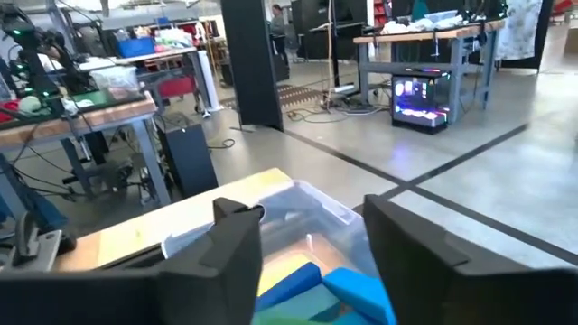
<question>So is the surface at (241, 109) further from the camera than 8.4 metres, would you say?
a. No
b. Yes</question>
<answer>a</answer>
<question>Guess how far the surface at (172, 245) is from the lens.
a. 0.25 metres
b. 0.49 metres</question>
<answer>a</answer>
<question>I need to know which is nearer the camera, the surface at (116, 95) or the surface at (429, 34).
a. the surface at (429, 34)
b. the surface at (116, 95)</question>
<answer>b</answer>
